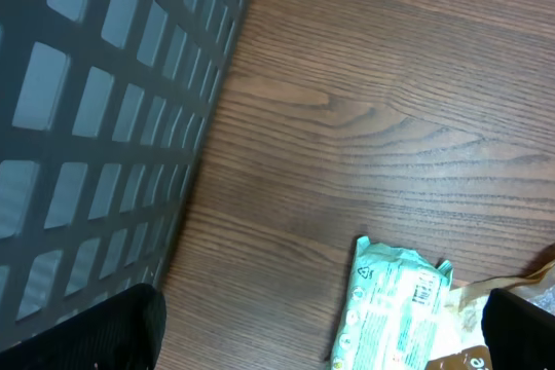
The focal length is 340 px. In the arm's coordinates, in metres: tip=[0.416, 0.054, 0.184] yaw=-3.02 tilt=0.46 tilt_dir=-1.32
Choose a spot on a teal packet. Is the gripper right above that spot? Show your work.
Teal packet: pixel (398, 288)
Spot straight below the gripper: (331, 226)
Gap right in the image ≈ 0.053 m
Gap up in the image ≈ -0.045 m
Image right, in the arm's axes = (cos(yaw), sin(yaw)) = (cos(-3.02), sin(-3.02)) = (-0.993, -0.121)
Image up, in the arm's axes = (-sin(yaw), cos(yaw)) = (0.121, -0.993)
Move = gap right × image right + gap up × image up = 0.053 × (-0.993, -0.121) + (-0.045) × (0.121, -0.993) = (-0.058, 0.038) m
Goal = tip + move = (0.416, 0.054) + (-0.058, 0.038) = (0.358, 0.092) m
Distance to move = √((-0.058)² + 0.038²) = 0.069 m
Lined up (within 0.02 m)? 0.069 ≥ 0.02, so no
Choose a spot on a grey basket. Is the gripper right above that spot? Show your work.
Grey basket: pixel (108, 67)
Spot straight below the gripper: (331, 226)
Gap right in the image ≈ -0.084 m
Gap up in the image ≈ 0.080 m
Image right, in the arm's axes = (cos(yaw), sin(yaw)) = (cos(-3.02), sin(-3.02)) = (-0.993, -0.121)
Image up, in the arm's axes = (-sin(yaw), cos(yaw)) = (0.121, -0.993)
Move = gap right × image right + gap up × image up = -0.084 × (-0.993, -0.121) + 0.080 × (0.121, -0.993) = (0.093, -0.069) m
Goal = tip + move = (0.416, 0.054) + (0.093, -0.069) = (0.509, -0.015) m
Distance to move = √(0.093² + (-0.069)²) = 0.116 m
Lined up (within 0.02 m)? 0.116 ≥ 0.02, so no
